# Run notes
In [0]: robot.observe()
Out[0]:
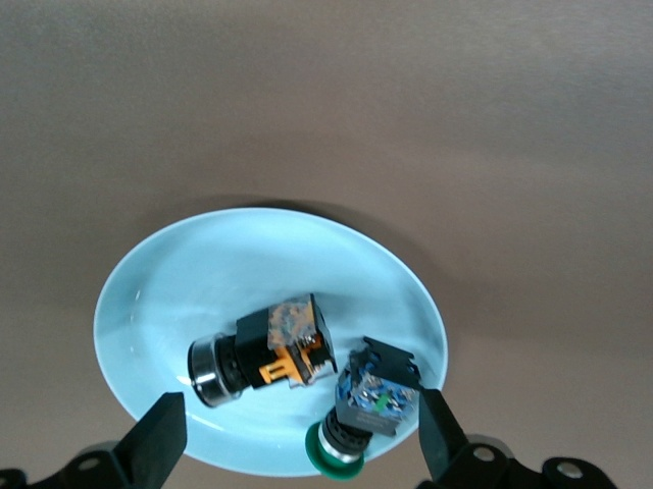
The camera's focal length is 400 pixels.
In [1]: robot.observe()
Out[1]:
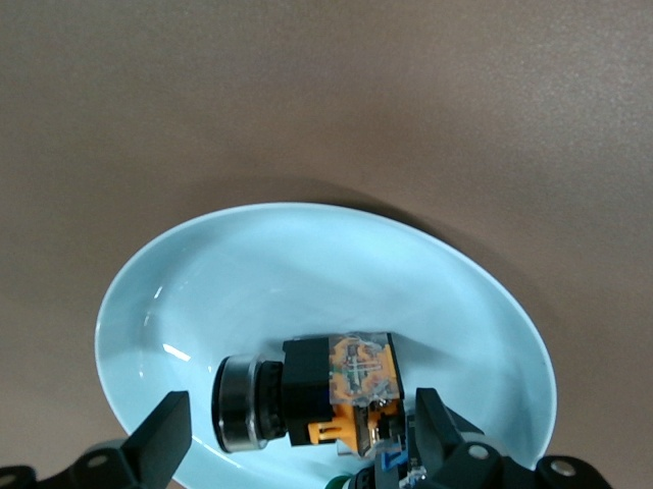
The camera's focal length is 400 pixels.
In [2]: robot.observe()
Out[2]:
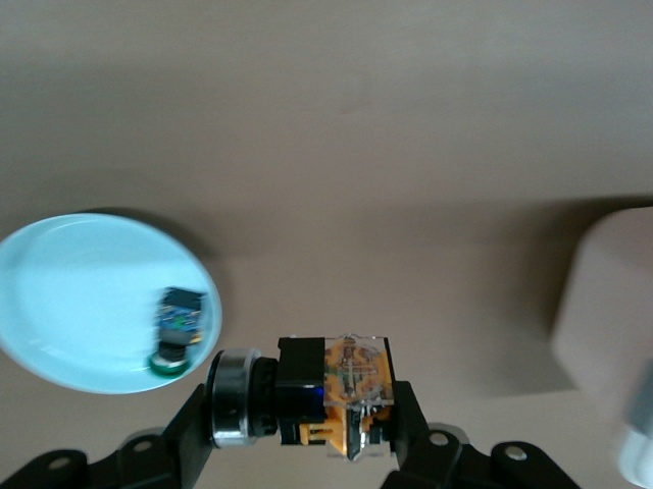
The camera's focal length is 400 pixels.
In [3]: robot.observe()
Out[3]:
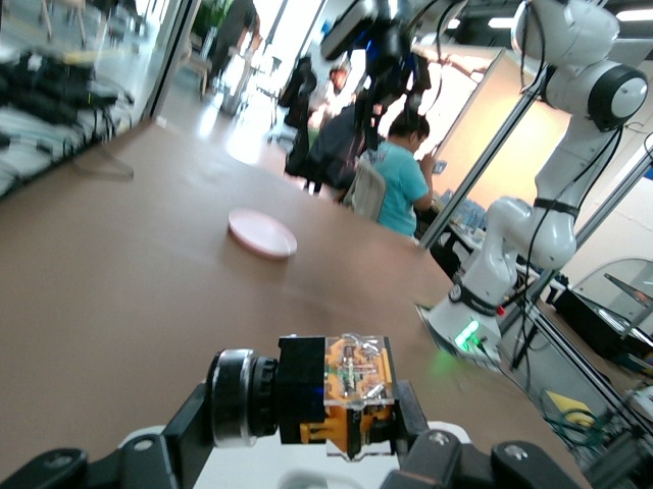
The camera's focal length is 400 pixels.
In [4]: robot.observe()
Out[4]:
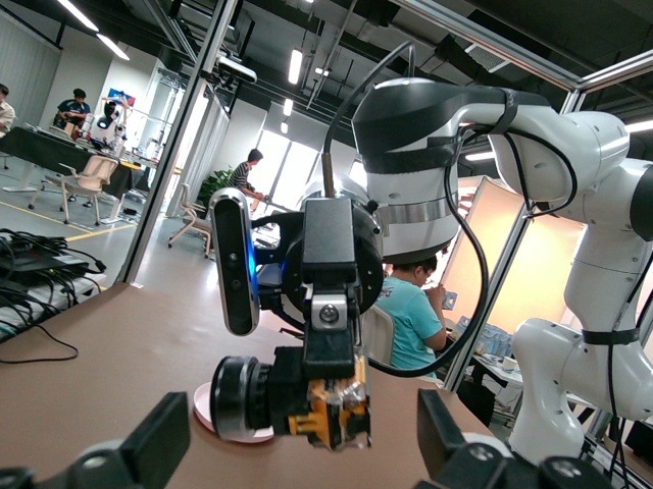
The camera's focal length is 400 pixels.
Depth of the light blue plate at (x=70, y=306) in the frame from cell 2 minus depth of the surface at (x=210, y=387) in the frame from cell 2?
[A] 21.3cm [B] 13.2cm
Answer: A
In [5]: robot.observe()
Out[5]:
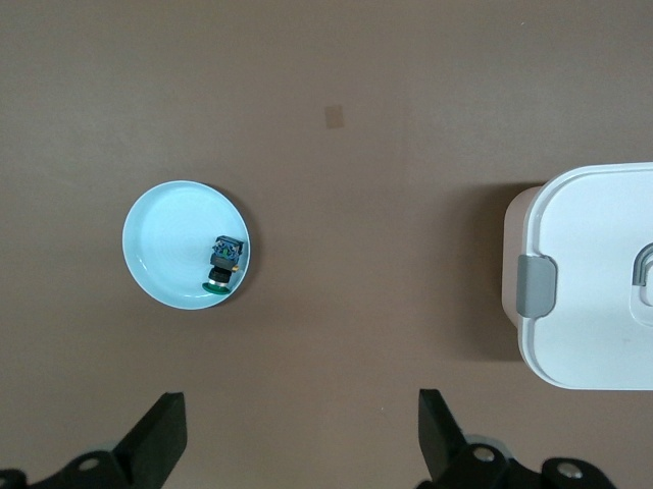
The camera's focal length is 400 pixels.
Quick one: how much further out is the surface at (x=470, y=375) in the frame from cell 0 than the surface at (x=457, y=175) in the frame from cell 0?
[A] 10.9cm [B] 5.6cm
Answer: B
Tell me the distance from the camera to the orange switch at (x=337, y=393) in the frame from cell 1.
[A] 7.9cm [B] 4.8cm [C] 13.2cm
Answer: C
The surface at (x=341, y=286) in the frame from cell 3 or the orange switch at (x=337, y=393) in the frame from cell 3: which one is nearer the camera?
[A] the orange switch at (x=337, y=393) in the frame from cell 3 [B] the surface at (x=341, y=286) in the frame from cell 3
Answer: A
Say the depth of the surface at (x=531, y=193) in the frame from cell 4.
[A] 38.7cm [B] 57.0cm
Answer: B
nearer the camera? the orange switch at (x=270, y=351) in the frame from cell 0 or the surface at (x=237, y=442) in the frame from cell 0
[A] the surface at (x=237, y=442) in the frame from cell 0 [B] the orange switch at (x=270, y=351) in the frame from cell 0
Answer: B
